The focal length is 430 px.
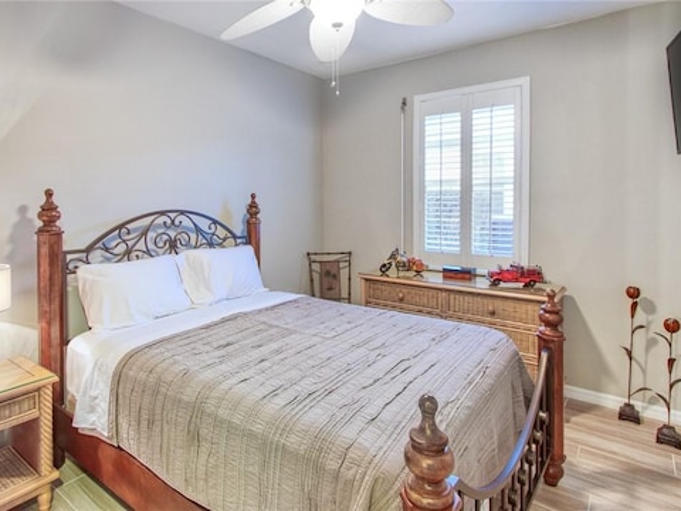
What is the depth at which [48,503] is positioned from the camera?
192 cm

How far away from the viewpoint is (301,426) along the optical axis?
140 centimetres

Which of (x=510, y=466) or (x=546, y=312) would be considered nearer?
(x=510, y=466)

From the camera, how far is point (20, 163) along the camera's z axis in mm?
2207

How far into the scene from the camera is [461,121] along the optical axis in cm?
371

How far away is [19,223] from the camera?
2217 mm

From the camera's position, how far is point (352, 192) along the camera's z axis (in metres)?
4.40

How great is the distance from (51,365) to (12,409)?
0.36 meters

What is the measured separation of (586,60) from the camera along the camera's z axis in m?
3.23

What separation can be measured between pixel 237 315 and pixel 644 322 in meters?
2.75

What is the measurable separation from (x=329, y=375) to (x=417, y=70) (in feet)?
10.2

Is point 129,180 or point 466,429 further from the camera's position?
point 129,180

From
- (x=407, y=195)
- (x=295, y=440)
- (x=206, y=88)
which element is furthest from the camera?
(x=407, y=195)

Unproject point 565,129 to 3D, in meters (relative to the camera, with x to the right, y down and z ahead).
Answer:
(1.63, -0.92, 3.34)

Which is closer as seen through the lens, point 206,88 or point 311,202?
point 206,88

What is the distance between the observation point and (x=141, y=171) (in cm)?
283

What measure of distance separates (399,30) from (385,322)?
2.20m

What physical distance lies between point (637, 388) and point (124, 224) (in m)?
3.66

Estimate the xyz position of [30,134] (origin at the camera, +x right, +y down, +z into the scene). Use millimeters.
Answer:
(-1734, -678, 2243)

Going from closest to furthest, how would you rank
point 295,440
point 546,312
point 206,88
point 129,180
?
point 295,440, point 546,312, point 129,180, point 206,88

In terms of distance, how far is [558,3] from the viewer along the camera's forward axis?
2.96m

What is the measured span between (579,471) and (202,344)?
7.01 ft

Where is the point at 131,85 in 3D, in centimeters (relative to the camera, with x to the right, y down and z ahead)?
(-140, -113, 274)
